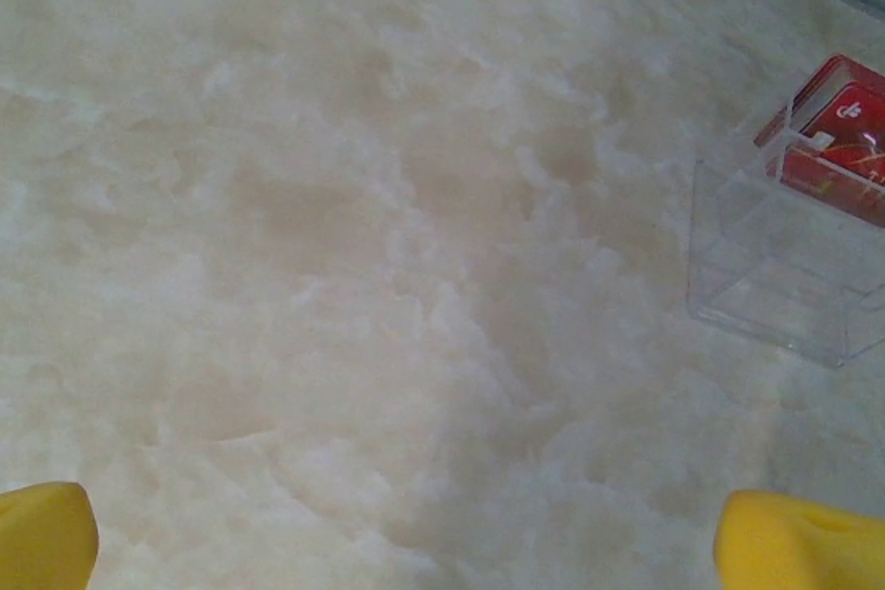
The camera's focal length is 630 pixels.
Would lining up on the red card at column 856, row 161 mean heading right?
Yes.

